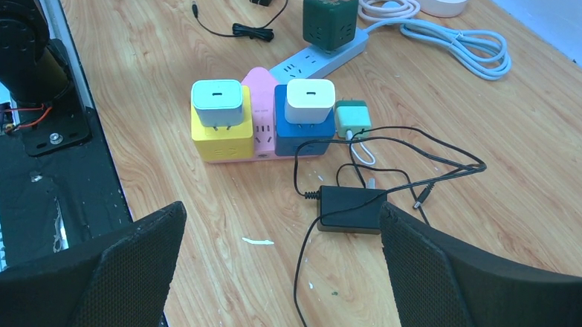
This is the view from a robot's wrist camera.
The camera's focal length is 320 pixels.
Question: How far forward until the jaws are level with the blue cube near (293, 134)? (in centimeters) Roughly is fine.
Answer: 15 centimeters.

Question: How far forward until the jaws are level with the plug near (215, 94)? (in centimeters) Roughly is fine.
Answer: 14 centimeters.

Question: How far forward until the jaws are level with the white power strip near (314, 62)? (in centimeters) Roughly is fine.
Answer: 32 centimeters.

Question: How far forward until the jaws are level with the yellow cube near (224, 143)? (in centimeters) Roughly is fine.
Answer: 14 centimeters.

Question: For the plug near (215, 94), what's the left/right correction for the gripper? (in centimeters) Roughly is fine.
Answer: Left: 6 centimeters.

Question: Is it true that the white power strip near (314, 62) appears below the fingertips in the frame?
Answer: No.

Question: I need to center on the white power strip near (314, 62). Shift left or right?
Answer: Right.

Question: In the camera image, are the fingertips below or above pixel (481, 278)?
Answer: Above.

